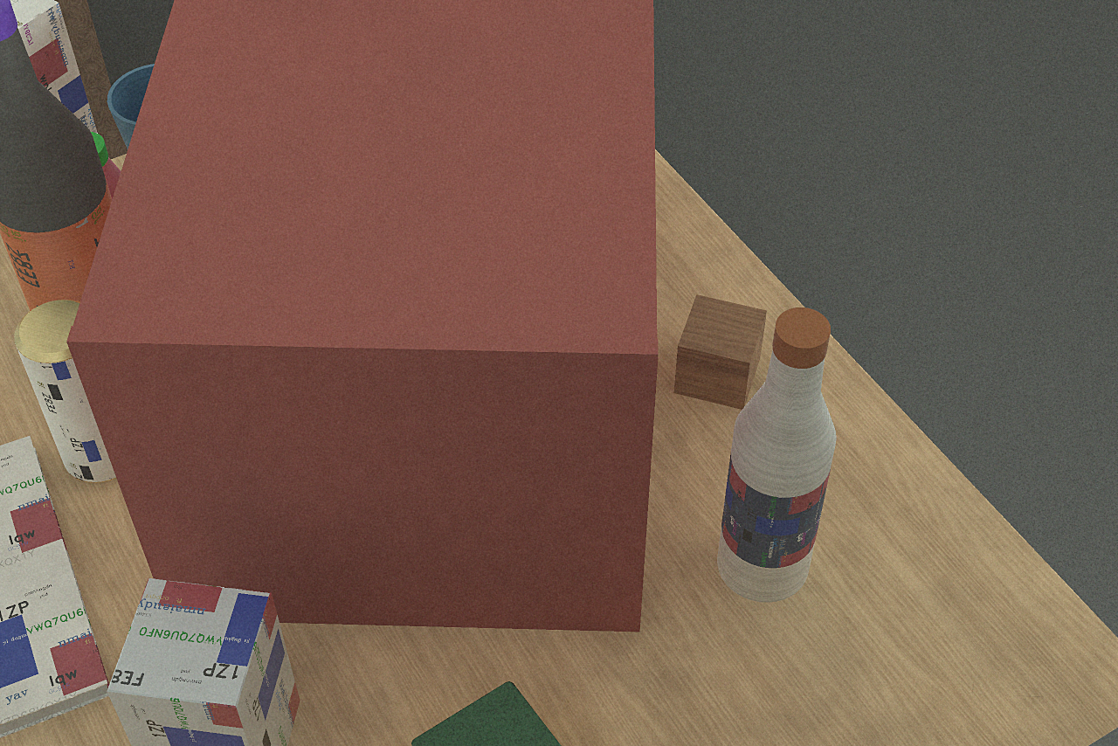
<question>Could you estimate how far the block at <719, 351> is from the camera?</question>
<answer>1.084 m</answer>
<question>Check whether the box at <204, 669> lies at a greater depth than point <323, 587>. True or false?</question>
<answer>false</answer>
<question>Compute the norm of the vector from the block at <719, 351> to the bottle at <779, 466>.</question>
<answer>0.191 m</answer>
